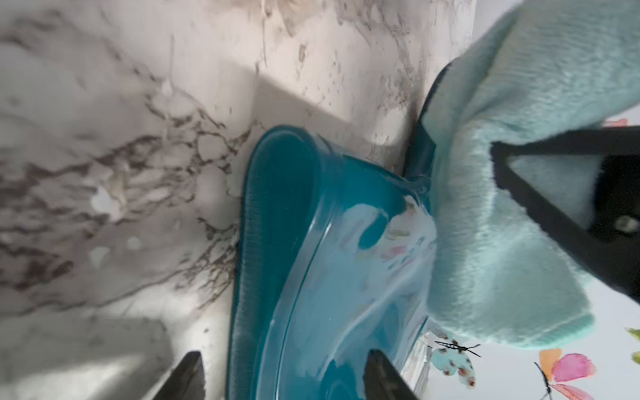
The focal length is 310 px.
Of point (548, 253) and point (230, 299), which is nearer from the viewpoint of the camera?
point (230, 299)

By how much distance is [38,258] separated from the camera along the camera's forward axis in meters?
0.06

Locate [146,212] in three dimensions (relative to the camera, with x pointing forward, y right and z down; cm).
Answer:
(8.3, -5.0, 0.3)

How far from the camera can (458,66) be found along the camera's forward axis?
16.6cm

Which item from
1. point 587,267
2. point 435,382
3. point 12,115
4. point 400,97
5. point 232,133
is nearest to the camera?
point 12,115

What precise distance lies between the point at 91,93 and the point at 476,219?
6.06 inches

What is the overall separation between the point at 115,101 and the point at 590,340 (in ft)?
2.73

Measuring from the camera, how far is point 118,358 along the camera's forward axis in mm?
82

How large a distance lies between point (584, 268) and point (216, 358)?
0.521 feet

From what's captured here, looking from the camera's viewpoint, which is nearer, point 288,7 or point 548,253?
point 288,7

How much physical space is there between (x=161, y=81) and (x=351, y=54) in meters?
0.13

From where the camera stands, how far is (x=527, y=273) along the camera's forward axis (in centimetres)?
15.1

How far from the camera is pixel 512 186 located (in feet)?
0.49

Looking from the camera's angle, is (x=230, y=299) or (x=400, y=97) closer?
(x=230, y=299)

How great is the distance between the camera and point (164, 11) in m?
0.08

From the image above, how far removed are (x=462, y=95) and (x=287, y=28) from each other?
0.09m

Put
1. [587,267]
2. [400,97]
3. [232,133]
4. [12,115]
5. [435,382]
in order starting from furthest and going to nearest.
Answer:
[435,382] → [400,97] → [587,267] → [232,133] → [12,115]

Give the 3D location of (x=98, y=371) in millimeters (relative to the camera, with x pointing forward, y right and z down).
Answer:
(77, -60, 44)

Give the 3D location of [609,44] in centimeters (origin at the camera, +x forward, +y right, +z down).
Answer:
(12.8, 10.6, -5.5)

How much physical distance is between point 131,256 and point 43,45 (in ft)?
0.17

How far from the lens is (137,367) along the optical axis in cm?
8.8

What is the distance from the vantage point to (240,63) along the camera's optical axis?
106 millimetres

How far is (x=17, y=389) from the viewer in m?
0.06
